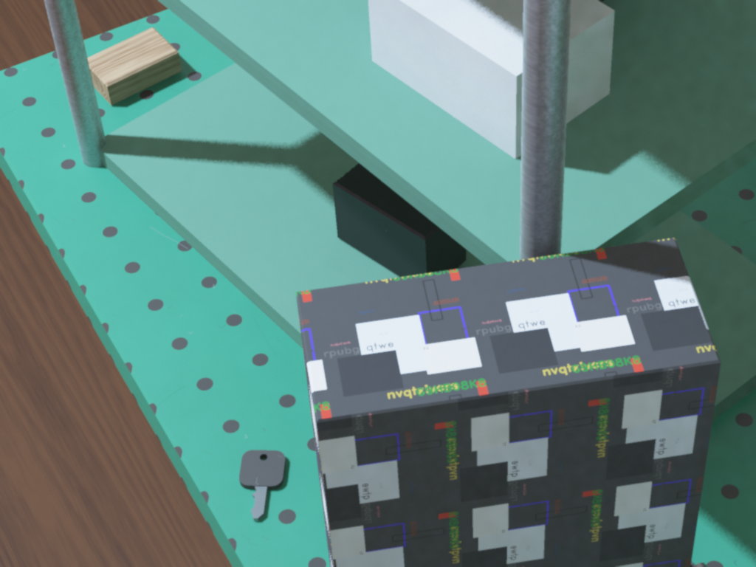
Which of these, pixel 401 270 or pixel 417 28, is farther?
pixel 401 270

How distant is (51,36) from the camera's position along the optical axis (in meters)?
2.524

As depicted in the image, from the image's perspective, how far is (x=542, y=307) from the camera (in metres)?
0.640

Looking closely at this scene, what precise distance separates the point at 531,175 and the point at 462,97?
0.383ft

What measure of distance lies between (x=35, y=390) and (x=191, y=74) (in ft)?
3.542

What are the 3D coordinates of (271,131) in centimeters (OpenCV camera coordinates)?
(-6.2, -8.8, 102.0)

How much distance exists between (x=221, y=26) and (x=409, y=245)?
0.556 feet

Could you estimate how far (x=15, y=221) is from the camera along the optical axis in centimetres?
227.6

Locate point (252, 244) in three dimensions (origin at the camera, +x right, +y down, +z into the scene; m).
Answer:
(-0.069, -0.021, 0.959)

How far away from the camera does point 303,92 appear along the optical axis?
77.0 cm

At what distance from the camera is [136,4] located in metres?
2.564

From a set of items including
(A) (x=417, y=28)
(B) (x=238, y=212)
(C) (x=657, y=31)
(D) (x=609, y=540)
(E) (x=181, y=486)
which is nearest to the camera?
(D) (x=609, y=540)

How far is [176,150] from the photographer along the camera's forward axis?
101.3cm

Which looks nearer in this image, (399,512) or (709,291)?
(399,512)

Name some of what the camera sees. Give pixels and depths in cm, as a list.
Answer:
- block (486, 58): 71.2 cm

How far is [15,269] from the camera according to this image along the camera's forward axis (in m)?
2.217

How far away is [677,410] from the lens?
63.6cm

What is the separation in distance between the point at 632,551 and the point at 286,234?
1.086 feet
